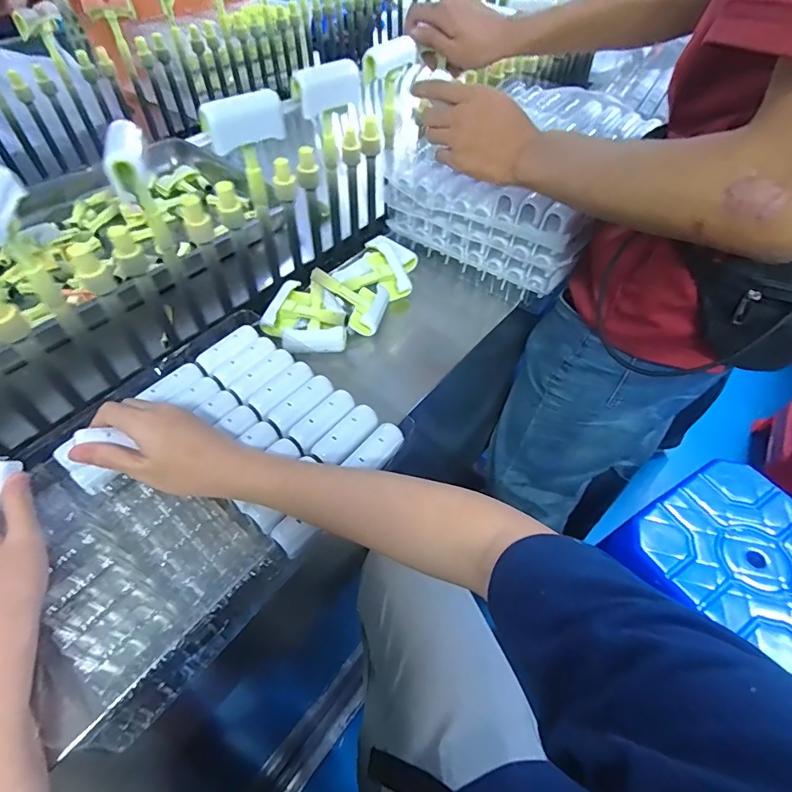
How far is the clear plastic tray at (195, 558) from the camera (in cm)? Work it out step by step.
Opposite edges: (375, 413), (50, 764)
True size ≈ 46.4 cm
Apparent size = √((375 − 50)² + (764 − 413)²) = 478 px
Focal length ≈ 460 px
Depth = focal length × true size / apparent size = 460 × 46.4 / 478 = 44.7 cm
